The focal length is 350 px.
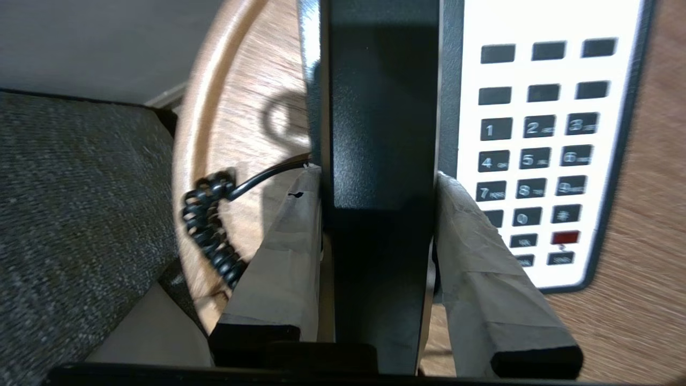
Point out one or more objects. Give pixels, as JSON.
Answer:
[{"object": "phone handset", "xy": [382, 133]}]

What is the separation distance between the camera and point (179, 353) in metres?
0.477

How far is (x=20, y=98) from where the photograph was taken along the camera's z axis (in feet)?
1.242

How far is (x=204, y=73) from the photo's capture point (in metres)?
0.195

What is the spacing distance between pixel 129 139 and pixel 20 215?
22.0 centimetres

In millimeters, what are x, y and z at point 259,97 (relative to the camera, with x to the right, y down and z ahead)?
(-50, -57, 201)

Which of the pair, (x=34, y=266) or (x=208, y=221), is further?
(x=34, y=266)

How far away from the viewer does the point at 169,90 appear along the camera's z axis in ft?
1.938

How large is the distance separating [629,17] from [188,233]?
0.237m

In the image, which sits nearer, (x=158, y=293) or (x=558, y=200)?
(x=558, y=200)

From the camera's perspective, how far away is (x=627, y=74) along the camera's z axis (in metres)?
0.150

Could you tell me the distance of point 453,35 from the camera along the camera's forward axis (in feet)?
0.469

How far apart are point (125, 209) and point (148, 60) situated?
0.194 meters

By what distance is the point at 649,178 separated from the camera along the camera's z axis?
0.797 ft

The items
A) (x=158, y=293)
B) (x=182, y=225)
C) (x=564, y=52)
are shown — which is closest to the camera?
(x=564, y=52)

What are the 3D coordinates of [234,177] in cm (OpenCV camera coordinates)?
(-6.8, -1.2, 21.2)

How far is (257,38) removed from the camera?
193 mm

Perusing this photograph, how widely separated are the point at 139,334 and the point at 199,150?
338 mm
